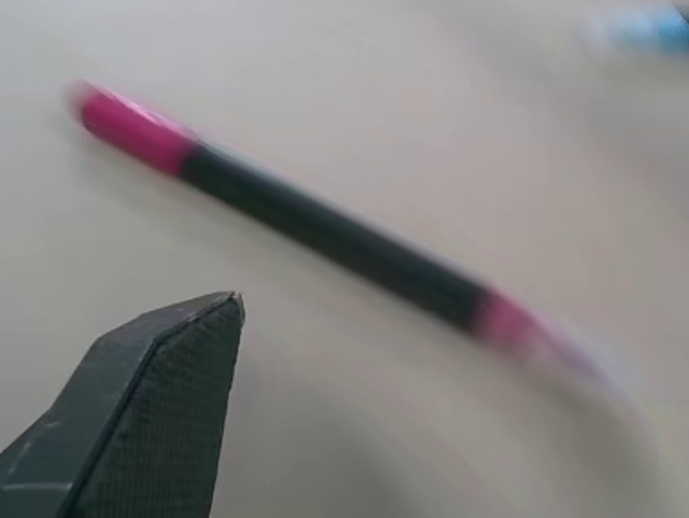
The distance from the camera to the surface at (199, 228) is 15 cm.
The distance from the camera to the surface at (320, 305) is 14 cm.
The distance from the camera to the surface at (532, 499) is 11 cm.
